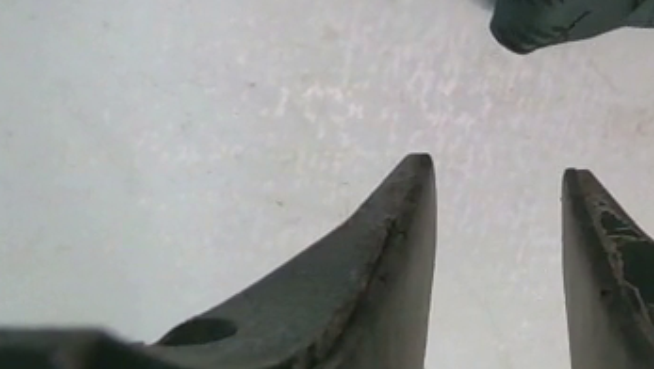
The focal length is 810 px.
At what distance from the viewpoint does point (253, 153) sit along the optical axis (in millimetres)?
213

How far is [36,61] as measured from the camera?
187 millimetres

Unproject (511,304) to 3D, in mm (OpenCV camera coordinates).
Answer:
(63, 41, 274)

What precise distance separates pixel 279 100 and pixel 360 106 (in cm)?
2.1

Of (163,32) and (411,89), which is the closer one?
(163,32)

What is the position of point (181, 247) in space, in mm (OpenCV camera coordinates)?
(-35, 15, 224)

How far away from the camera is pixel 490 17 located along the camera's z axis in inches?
8.15

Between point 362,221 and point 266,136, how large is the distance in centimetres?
10.1

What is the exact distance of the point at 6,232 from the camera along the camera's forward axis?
0.21m

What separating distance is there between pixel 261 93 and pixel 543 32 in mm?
71

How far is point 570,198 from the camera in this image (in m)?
0.12

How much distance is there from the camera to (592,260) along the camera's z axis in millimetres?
96

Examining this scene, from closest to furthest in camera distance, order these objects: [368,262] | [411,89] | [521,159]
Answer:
[368,262] < [411,89] < [521,159]

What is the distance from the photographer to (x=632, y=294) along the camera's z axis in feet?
0.27

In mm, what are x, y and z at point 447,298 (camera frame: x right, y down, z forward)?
(39, 36, 263)

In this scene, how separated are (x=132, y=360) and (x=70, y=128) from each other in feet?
0.55

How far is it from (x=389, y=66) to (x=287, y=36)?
1.10 inches

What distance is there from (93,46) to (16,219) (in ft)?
0.15

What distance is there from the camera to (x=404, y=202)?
0.393 ft

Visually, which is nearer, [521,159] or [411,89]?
[411,89]

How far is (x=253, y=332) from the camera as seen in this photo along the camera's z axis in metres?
0.08

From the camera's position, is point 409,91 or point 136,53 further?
point 409,91

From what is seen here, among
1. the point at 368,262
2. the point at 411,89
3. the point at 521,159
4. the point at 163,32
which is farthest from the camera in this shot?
the point at 521,159
